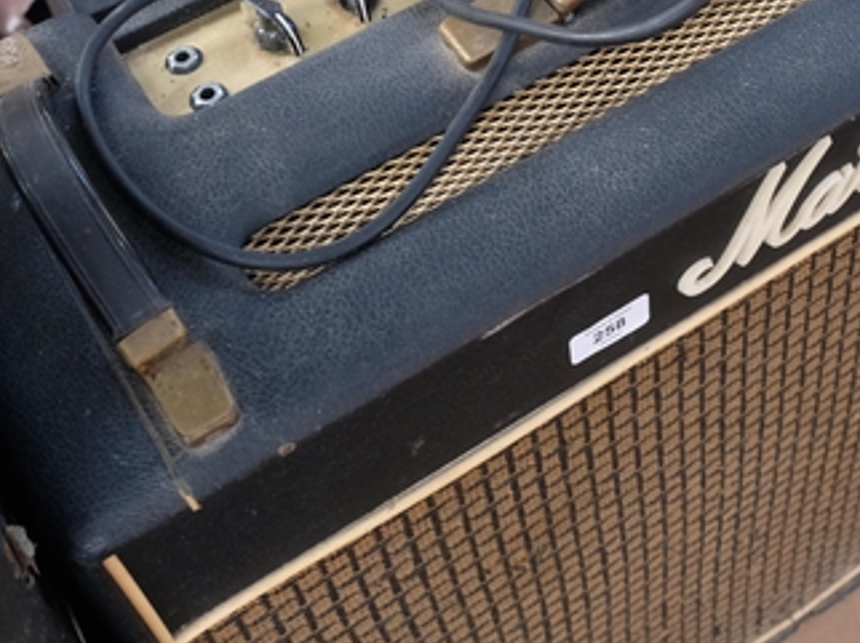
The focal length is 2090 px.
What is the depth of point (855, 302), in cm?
112.8
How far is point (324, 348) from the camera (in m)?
0.913
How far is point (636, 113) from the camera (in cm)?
98.8
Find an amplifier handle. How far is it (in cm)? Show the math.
Pixel: (102, 252)
Opposite edges: (1, 44), (209, 433)
Span in the image = sqrt((209 - 1)^2 + (433 - 44)^2) = 441 px
Actual span ≈ 19.1 cm
Depth = focal length * actual span / span in the image = 2090 * 19.1 / 441 = 90.5 cm
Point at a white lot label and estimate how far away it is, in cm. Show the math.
Pixel: (610, 329)
Opposite edges: (570, 356), (650, 302)
Span in the image = sqrt((650 - 570)^2 + (356 - 302)^2) = 97 px
Actual span ≈ 4.5 cm
Depth = focal length * actual span / span in the image = 2090 * 4.5 / 97 = 97.0 cm
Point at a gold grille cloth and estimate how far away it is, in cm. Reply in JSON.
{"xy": [738, 4], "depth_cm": 103.4}
